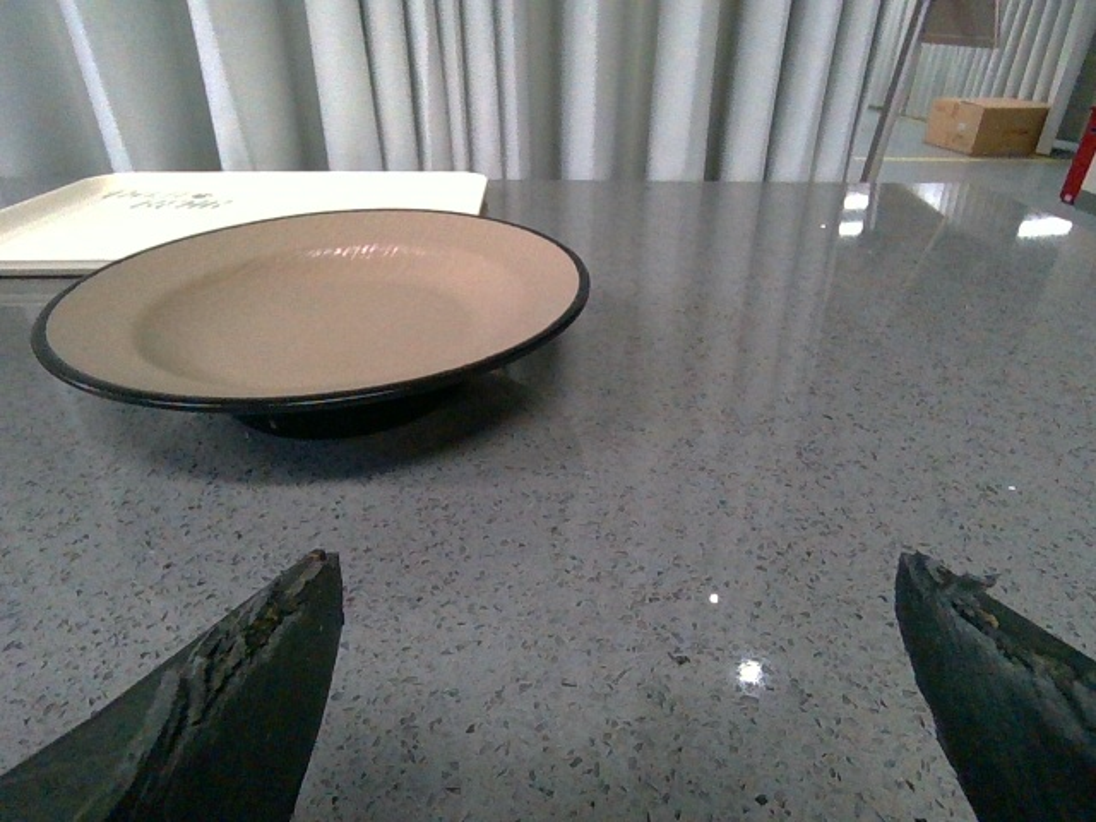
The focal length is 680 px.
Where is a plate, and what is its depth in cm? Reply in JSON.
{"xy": [336, 309], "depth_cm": 35.0}
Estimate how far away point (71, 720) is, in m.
0.170
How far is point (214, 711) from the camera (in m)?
0.068
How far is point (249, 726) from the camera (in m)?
0.075
